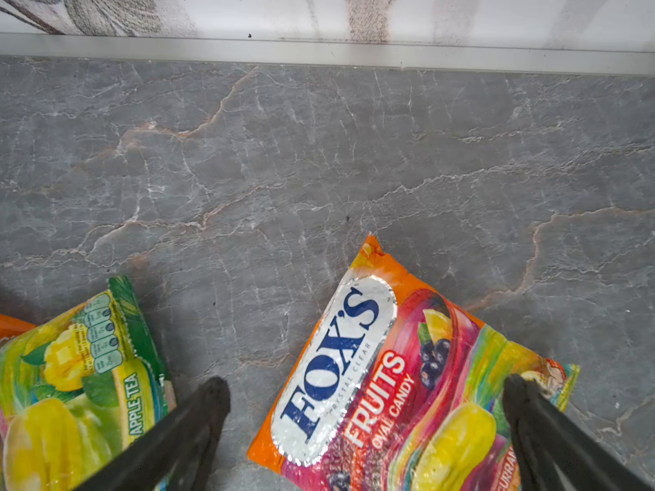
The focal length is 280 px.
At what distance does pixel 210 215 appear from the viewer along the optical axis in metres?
0.203

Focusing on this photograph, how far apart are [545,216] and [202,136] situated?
0.249m

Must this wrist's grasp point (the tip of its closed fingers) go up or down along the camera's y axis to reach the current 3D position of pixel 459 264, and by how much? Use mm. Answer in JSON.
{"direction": "up", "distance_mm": 35}

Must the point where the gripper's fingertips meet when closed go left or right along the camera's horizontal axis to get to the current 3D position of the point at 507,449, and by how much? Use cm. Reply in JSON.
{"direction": "right", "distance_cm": 4.2}

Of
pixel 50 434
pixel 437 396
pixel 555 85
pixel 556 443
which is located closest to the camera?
pixel 556 443

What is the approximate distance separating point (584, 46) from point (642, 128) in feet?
0.271

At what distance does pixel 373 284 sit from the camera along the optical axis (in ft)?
0.510

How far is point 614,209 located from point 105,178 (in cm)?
35.8

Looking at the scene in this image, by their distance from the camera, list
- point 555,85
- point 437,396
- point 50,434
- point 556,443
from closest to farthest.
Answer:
1. point 556,443
2. point 437,396
3. point 50,434
4. point 555,85

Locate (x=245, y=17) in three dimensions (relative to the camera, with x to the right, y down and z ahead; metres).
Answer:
(-0.066, -0.176, 0.233)

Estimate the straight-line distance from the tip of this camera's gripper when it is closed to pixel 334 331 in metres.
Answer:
0.059

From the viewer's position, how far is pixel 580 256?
166mm

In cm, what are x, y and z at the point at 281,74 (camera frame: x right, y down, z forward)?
(-3.3, -12.2, 21.3)

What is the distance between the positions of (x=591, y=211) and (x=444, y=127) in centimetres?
11.6

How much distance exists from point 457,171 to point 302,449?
0.185 metres

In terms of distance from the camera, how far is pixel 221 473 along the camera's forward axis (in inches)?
7.11

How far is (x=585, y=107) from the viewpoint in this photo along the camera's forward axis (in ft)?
0.592

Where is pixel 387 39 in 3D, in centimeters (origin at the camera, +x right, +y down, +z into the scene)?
(5.2, -16.4, 22.6)

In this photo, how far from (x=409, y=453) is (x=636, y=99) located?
278 mm

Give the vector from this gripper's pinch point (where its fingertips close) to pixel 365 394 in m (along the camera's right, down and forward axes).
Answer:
(0.009, 0.024, 0.048)

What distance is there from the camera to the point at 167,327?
19.6cm

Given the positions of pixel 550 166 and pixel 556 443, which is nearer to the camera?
pixel 556 443

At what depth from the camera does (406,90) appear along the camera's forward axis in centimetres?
20.0

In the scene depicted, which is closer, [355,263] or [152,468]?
[152,468]

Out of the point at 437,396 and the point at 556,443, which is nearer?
the point at 556,443

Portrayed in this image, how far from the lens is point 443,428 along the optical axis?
0.134 metres

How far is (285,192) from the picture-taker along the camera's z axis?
0.199 m
